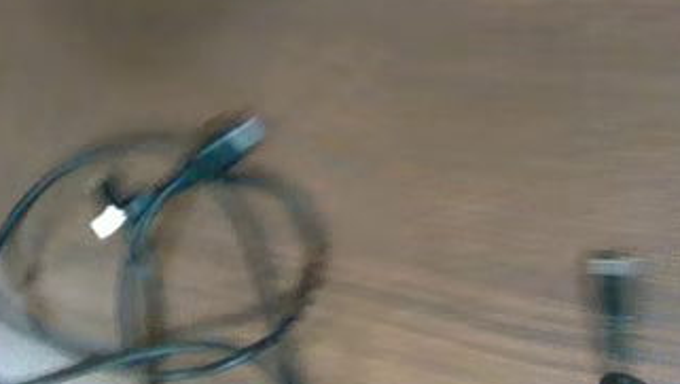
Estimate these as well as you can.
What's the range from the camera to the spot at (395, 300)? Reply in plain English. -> The range from the camera to the spot at (395, 300) is 358 millimetres.
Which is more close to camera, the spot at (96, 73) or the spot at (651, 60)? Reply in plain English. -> Of the spot at (96, 73) and the spot at (651, 60), the shallower in depth is the spot at (651, 60).
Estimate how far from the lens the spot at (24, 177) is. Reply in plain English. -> From the lens, the spot at (24, 177) is about 429 millimetres away.
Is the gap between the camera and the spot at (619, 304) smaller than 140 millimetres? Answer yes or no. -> No
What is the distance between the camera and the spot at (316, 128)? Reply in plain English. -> The distance from the camera to the spot at (316, 128) is 382 millimetres.
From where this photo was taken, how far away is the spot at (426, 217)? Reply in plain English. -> From the lens, the spot at (426, 217) is about 360 millimetres away.
